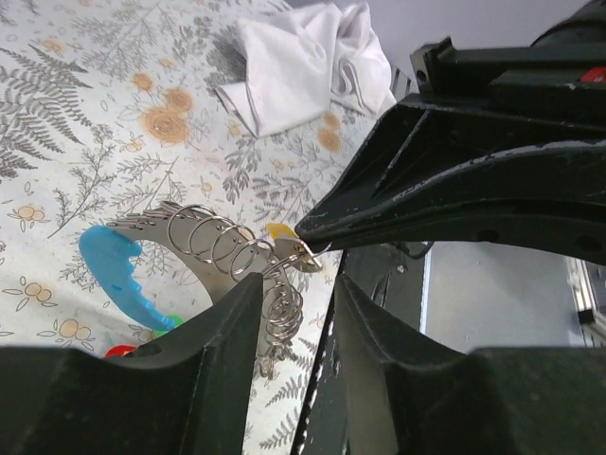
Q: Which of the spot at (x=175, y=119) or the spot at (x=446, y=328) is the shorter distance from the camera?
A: Pretty sure it's the spot at (x=175, y=119).
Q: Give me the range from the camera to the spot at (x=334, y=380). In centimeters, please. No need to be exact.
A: About 35 cm.
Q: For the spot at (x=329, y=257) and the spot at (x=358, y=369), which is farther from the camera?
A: It would be the spot at (x=329, y=257).
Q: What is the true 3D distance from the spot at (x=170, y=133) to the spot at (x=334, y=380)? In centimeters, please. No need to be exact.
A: Around 29 cm.
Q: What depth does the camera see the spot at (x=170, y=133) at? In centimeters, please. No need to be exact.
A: Roughly 37 cm from the viewpoint.
